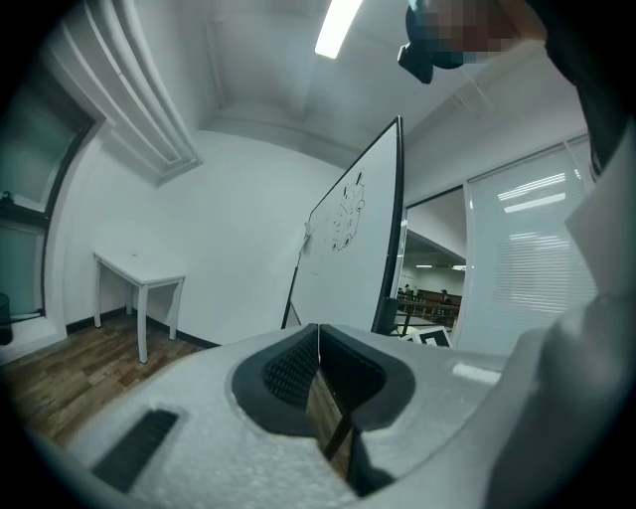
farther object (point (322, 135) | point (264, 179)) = point (322, 135)
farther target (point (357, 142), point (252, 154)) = point (357, 142)
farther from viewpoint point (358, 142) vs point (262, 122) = point (358, 142)
